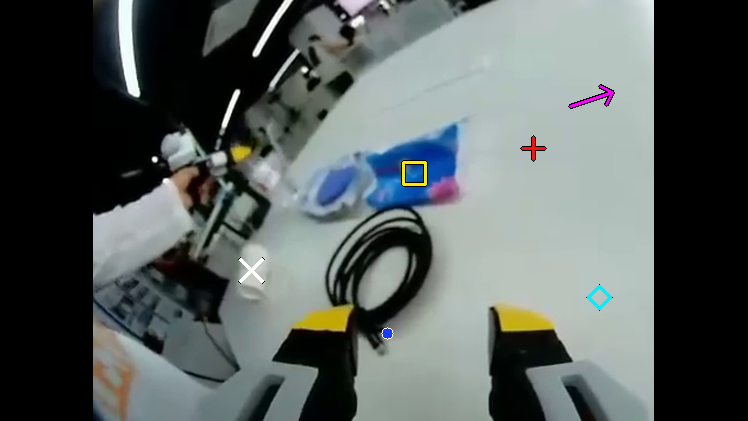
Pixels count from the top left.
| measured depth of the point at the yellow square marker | 26.4 cm |
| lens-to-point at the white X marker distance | 39.7 cm |
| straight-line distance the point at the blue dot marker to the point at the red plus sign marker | 19.8 cm |
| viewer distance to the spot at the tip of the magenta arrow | 13.1 cm |
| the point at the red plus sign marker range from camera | 17.9 cm |
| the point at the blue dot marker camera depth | 18.5 cm |
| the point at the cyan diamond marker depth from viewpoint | 8.9 cm |
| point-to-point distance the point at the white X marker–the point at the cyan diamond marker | 45.9 cm |
